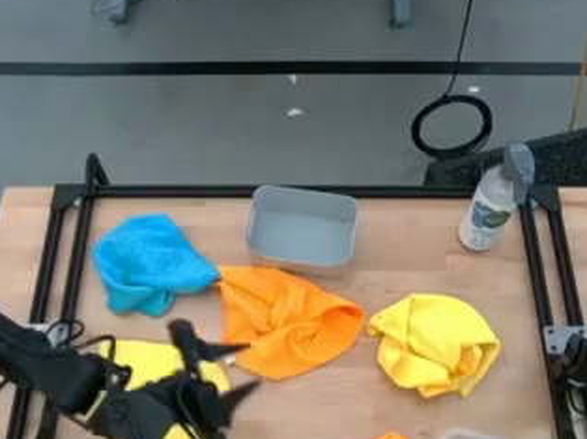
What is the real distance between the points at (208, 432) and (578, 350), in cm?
57.3
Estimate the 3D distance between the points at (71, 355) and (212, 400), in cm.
17.3
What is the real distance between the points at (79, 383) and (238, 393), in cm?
20.8
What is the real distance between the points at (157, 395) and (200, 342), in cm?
8.1
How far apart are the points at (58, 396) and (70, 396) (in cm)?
1.2
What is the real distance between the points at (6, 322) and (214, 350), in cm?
24.4
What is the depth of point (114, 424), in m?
0.635
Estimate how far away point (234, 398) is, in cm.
79.0
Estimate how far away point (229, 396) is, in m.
0.802
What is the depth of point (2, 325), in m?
0.680
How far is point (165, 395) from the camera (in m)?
0.726
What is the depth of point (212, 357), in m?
0.754
